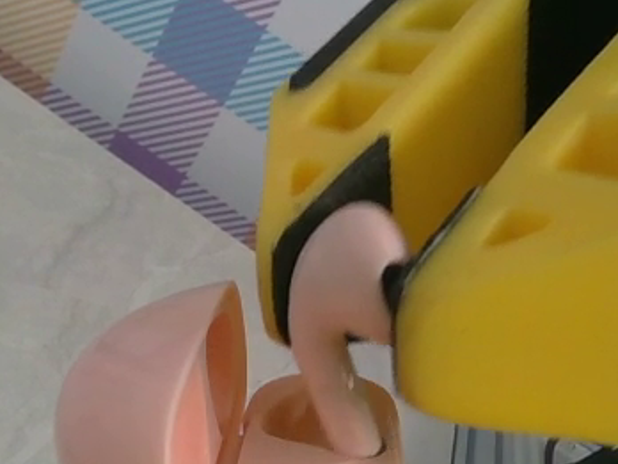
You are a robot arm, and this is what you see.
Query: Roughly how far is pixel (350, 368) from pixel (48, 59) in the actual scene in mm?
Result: approx. 744 mm
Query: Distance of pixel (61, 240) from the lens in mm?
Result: approx. 529 mm
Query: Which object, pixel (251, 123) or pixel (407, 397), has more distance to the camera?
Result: pixel (251, 123)
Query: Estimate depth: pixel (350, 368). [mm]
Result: approx. 81 mm
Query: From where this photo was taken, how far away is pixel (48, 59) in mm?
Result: approx. 743 mm
